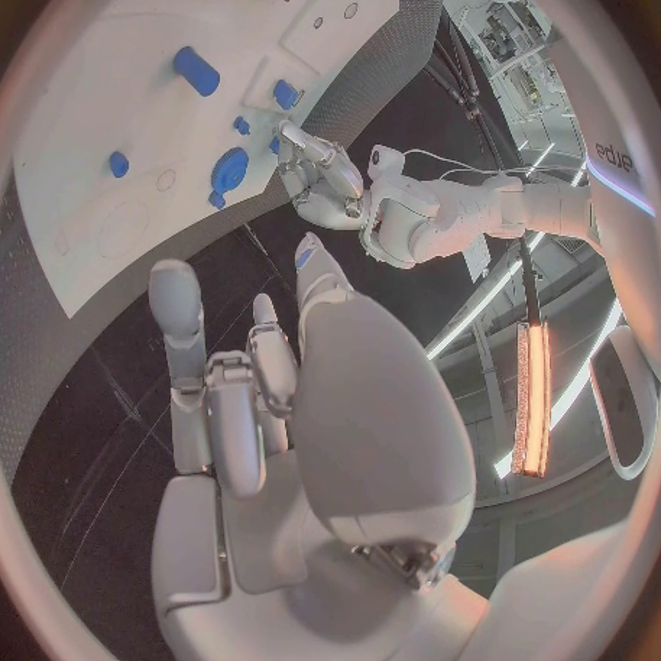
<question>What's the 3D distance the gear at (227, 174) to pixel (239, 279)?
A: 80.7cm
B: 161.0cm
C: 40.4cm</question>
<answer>A</answer>
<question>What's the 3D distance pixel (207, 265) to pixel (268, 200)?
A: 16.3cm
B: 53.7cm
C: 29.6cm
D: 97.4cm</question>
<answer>B</answer>
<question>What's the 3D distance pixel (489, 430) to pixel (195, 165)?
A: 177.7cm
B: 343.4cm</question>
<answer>B</answer>
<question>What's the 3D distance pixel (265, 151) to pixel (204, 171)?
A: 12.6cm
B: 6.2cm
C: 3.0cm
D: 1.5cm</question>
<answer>A</answer>
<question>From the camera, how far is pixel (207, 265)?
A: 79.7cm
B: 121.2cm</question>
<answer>A</answer>
